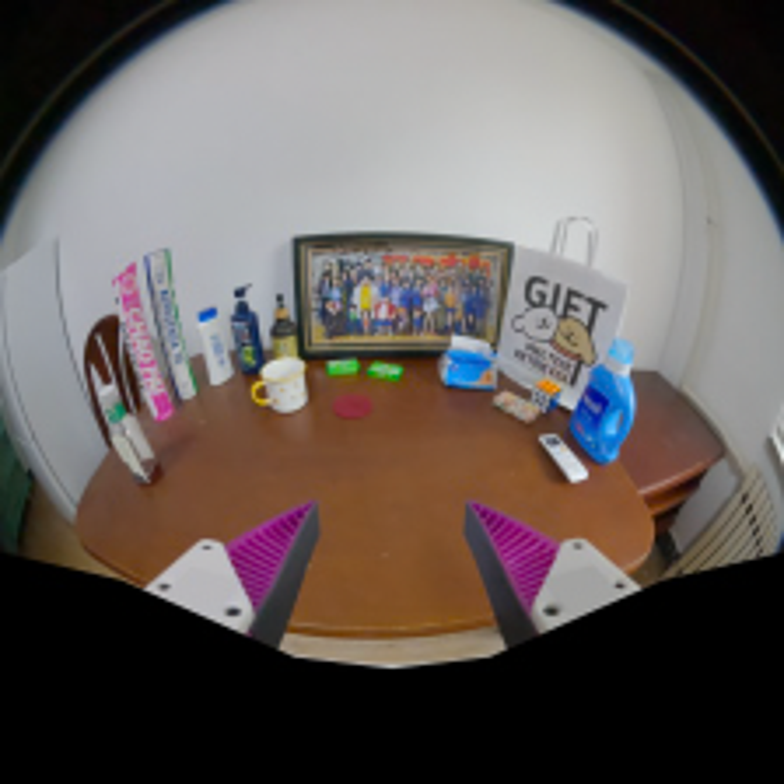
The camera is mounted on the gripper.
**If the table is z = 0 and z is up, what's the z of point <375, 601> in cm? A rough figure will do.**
0 centimeters

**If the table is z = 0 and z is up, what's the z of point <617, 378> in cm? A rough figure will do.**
17 centimeters

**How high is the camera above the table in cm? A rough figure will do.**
40 centimeters

